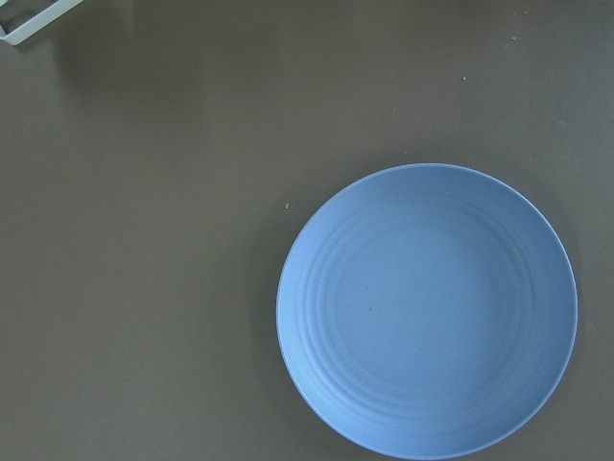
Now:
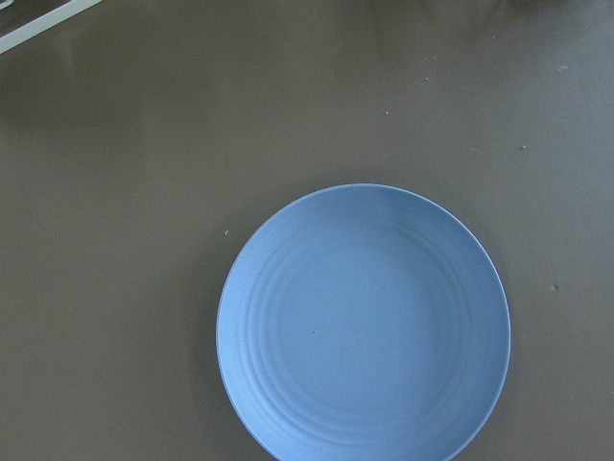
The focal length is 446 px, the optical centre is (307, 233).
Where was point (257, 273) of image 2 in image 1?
[317, 249]
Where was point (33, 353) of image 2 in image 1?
[109, 313]
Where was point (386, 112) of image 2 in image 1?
[463, 78]
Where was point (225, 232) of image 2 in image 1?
[286, 206]
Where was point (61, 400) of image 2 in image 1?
[135, 356]
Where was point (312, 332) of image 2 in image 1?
[369, 309]
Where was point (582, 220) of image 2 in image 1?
out of view
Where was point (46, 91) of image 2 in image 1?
[108, 55]
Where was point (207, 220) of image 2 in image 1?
[268, 193]
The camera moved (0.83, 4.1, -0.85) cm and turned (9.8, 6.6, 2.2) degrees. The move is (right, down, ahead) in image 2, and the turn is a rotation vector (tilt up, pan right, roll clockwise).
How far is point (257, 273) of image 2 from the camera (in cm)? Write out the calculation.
Match in image 1: (317, 249)
Lens distortion: small
Corrected for the turn = (317, 249) rotated by (-9.8, -6.6, -2.2) degrees = (267, 328)
Shift in y = 328 - 273 = 55 px
Pixels from centre = 328 - 233 = 95 px
Depth = (focal length * move down - pixels from centre * move ahead) / shift = (446 * 4.1 - 95 * (-0.85)) / 55 = (1828.6 - (-80.75)) / 55 = 1909.35 / 55 = 34.7 cm
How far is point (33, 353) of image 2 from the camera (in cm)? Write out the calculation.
Match in image 1: (109, 313)
Lens distortion: small
Corrected for the turn = (109, 313) rotated by (-9.8, -6.6, -2.2) degrees = (37, 413)
Shift in y = 413 - 353 = 60 px
Pixels from centre = 413 - 233 = 180 px
Depth = (focal length * move down - pixels from centre * move ahead) / shift = (446 * 4.1 - 180 * (-0.85)) / 60 = (1828.6 - (-153)) / 60 = 1981.6 / 60 = 33.0 cm
